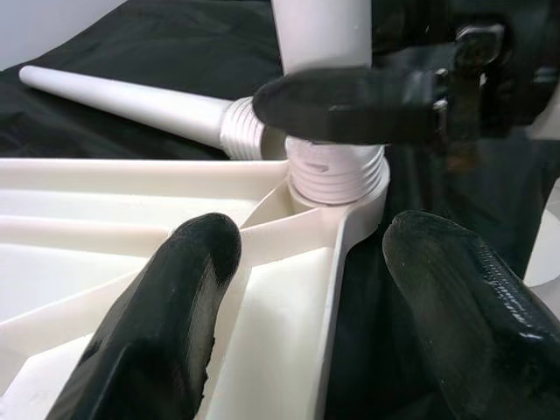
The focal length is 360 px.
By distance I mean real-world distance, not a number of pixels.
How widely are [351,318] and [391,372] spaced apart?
3.1cm

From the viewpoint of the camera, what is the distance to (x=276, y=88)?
0.137m

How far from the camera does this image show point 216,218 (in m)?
0.092

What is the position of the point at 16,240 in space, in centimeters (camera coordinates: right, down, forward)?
(-18.1, 2.1, 23.8)

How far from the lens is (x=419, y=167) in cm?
24.8

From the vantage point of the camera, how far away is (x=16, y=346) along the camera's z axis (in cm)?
18.8

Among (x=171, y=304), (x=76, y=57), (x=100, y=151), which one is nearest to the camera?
(x=171, y=304)

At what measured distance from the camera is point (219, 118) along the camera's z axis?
25.8 centimetres

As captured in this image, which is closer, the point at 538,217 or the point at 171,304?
the point at 171,304

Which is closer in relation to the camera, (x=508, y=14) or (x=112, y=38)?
(x=508, y=14)

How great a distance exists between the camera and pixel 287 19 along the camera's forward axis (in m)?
0.126

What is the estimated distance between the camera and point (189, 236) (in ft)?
0.262

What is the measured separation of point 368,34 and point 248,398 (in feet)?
0.500

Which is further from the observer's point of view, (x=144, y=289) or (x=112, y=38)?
(x=112, y=38)

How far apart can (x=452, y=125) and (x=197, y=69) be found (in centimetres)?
33.4

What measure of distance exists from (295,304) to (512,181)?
0.167 metres

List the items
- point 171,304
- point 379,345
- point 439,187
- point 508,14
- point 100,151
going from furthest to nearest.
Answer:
point 100,151 > point 439,187 > point 379,345 > point 508,14 > point 171,304

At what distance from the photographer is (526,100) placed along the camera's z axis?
10.9 centimetres

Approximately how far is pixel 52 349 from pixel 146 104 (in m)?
0.200

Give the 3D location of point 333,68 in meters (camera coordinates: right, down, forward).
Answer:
(0.018, -0.050, 0.127)

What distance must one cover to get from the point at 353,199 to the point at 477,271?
0.381ft

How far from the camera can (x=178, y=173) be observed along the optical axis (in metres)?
0.231

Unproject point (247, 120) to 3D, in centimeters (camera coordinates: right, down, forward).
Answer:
(-2.4, -6.0, 24.0)
